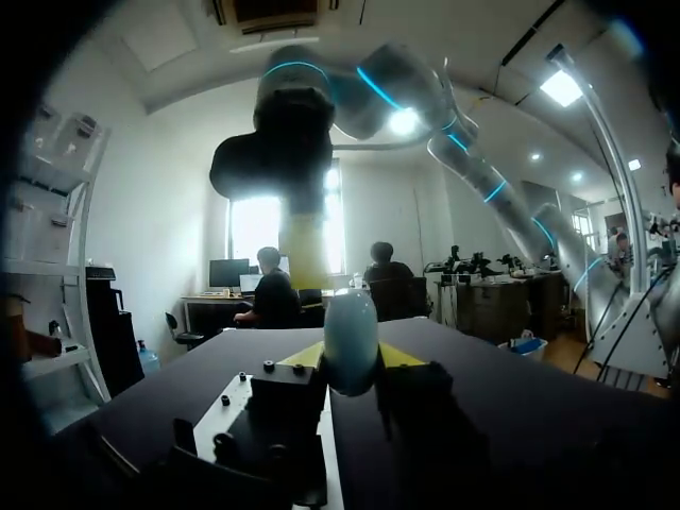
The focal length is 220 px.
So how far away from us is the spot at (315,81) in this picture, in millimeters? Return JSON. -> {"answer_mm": 186}
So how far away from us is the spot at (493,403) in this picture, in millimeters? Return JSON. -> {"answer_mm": 188}
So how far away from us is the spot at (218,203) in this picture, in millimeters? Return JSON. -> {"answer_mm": 2630}
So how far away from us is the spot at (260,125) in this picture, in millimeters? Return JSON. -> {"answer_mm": 172}
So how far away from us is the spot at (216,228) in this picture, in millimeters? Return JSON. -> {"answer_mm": 2602}
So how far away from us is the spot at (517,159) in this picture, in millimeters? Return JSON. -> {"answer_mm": 2626}
